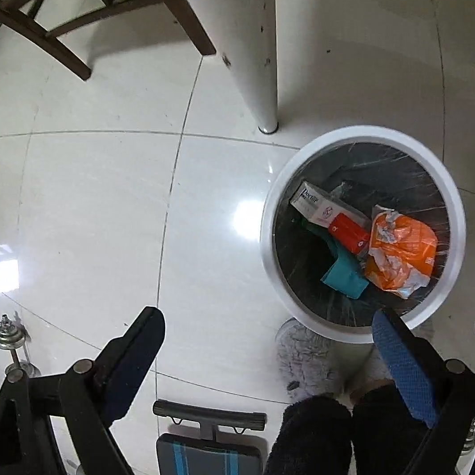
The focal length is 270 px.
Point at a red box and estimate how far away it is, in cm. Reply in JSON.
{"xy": [349, 232], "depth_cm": 34.5}
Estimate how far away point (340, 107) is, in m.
0.536
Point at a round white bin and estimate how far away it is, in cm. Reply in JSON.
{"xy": [458, 215], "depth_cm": 27.3}
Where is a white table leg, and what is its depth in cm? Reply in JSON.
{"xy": [247, 41], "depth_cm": 19.7}
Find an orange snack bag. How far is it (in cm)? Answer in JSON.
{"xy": [400, 257], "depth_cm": 32.4}
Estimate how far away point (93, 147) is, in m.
0.587
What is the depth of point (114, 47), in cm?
56.5
